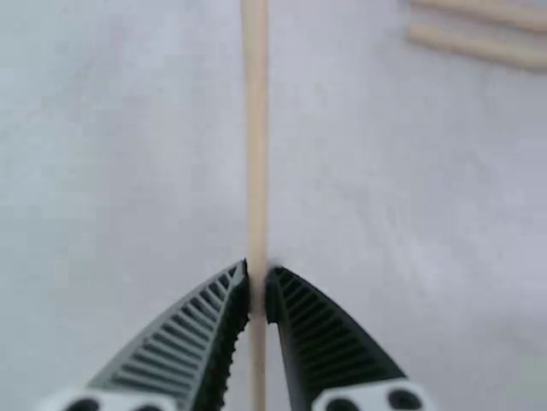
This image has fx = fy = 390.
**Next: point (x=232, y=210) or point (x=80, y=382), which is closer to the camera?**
point (x=232, y=210)

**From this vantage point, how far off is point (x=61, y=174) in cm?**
19.9

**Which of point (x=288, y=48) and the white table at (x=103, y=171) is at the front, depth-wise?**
point (x=288, y=48)

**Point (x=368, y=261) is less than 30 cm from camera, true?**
Yes

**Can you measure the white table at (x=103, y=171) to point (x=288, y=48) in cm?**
10.8

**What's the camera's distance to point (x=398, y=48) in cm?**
13.4

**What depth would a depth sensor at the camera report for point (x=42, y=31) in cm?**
17.6

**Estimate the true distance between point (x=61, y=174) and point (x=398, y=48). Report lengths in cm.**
16.9

